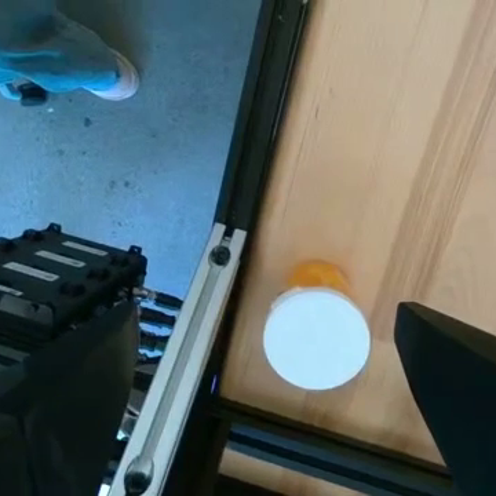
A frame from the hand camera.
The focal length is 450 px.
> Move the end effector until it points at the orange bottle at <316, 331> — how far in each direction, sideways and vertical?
right by 2.4 centimetres and down by 4.3 centimetres
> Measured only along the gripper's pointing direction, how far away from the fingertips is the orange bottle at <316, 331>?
6.6 centimetres
